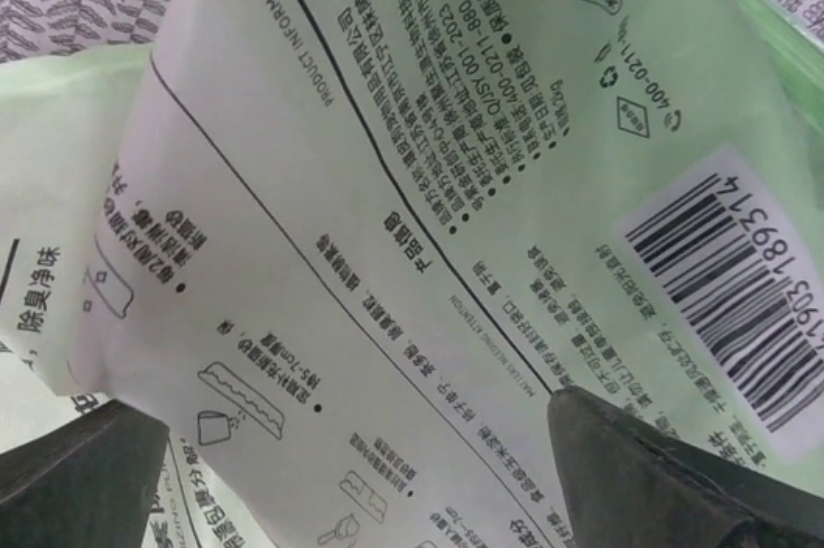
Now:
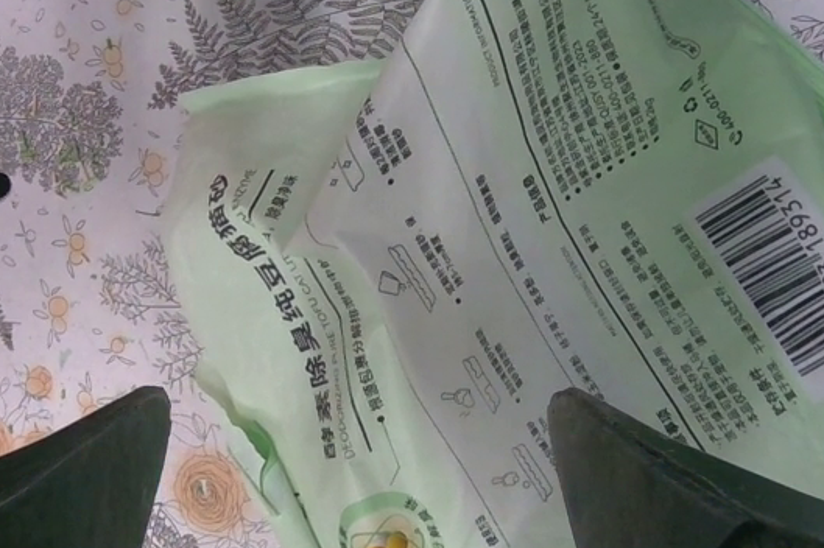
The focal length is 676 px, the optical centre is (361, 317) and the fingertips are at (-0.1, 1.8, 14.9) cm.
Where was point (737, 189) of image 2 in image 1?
[679, 193]
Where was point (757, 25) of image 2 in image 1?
out of view
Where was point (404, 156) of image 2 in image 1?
[194, 246]
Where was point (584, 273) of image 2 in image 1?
[485, 323]
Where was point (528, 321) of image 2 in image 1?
[416, 398]
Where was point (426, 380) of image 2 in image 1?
[294, 531]
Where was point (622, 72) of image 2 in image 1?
[515, 47]
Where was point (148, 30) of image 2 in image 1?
out of view
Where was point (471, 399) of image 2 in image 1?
[355, 524]
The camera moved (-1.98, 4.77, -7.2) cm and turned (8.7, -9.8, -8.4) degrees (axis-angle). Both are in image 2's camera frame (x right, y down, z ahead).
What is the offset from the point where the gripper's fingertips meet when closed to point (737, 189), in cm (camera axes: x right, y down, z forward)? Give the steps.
Match in image 1: (679, 193)
Lens distortion: small
With the camera's turn undone = (679, 193) rotated by (-8.7, 9.8, 8.4) degrees = (838, 350)
Parallax in y = 350 - 189 = 161 px
Pixels from centre = 350 - 317 = 33 px
Depth = (focal length * move down - pixels from centre * move ahead) / parallax = (676 * 4.77 - 33 * (-7.2)) / 161 = (3224.52 - (-237.6)) / 161 = 3462.12 / 161 = 21.5 cm
Right of the camera = (x - centre x) * depth / focal length = (737 - 361) * 21.5 / 676 = 12.0 cm
Down from the camera = (y - centre y) * depth / focal length = (189 - 317) * 21.5 / 676 = -4.1 cm
Offset = (right, down, depth) - fingertips = (12.0, -4.1, 21.5) - (-0.1, 1.8, 14.9) = (12.1, -5.9, 6.6) cm
Between the fingers? no
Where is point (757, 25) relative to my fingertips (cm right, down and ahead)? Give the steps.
Match in image 1: out of view, so can't triangulate
Estimated depth: about 21.7 cm
Right of the camera: about 12.9 cm
Down from the camera: about -9.5 cm
Offset = (right, down, depth) - fingertips = (12.9, -9.5, 21.7) - (-0.1, 1.8, 14.9) = (13.0, -11.3, 6.8) cm
Between the fingers? no
